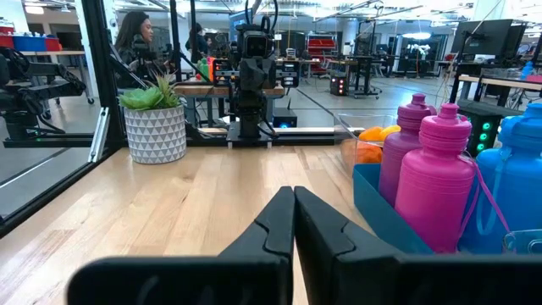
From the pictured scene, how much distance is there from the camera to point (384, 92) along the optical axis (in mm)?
5711

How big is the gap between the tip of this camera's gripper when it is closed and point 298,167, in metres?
0.516

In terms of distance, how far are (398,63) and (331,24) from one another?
1647 millimetres

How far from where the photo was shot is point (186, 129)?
2.410ft

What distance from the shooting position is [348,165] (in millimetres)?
586

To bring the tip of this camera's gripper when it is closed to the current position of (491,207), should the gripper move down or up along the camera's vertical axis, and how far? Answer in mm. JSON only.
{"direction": "down", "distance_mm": 41}

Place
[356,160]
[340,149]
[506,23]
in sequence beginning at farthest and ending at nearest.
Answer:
[506,23]
[340,149]
[356,160]

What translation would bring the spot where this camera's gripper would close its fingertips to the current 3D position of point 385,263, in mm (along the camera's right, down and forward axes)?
(6, -2, -70)

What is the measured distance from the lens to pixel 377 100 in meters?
5.361

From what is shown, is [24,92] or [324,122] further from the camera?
[324,122]

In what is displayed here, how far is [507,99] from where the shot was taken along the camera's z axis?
3258 millimetres

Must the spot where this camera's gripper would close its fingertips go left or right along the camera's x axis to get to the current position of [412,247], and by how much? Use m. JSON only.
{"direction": "right", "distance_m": 0.148}

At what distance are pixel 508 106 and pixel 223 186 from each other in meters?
4.032

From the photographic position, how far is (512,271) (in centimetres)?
3.5

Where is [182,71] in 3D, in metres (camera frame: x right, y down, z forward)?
(-0.674, -0.608, 2.117)

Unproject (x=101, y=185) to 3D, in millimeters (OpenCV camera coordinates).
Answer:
(-327, 67, 529)

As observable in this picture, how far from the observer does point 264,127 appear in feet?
2.671

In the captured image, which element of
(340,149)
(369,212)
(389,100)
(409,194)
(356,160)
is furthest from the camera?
(389,100)

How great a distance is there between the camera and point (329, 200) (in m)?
0.490

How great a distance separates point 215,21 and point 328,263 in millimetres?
5189

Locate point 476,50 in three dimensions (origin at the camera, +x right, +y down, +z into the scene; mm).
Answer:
(2541, -1229, 3352)

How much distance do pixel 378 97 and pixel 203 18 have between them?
364.5 cm

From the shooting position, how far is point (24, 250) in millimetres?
356

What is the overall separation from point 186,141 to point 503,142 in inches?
25.52

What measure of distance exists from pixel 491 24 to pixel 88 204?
170.09 inches

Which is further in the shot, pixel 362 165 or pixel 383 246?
pixel 362 165
